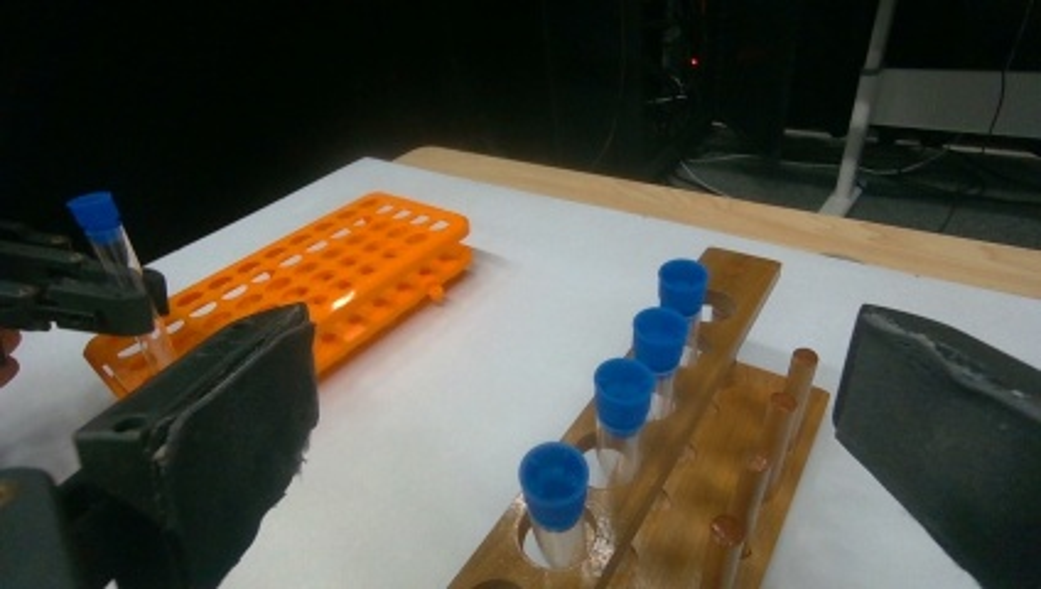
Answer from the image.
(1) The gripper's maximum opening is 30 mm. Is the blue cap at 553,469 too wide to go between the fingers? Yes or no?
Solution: No
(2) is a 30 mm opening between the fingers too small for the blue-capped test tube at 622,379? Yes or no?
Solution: No
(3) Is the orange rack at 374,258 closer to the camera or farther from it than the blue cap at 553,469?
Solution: farther
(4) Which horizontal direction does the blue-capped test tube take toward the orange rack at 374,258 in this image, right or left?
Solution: left
